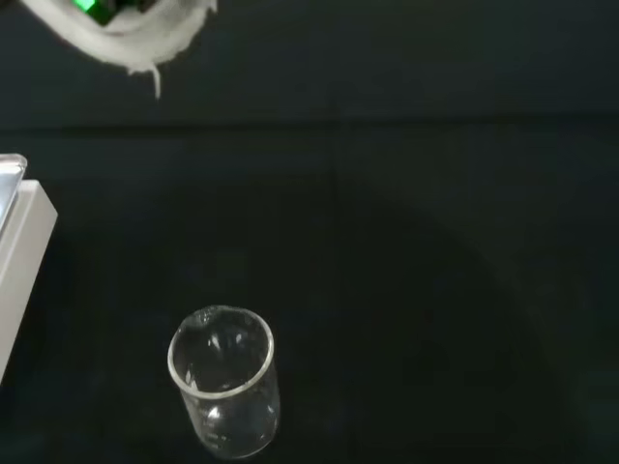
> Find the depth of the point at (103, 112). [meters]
It's about 0.686 m away.
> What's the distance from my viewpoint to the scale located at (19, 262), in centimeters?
I'd estimate 50.8 cm.
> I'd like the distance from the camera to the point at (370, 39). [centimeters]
It's about 77.1 cm away.
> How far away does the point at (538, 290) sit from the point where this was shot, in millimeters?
524 mm or so.
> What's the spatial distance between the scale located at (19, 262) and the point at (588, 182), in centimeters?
About 54.4 cm, straight-line.
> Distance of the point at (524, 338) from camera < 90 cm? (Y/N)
Y.
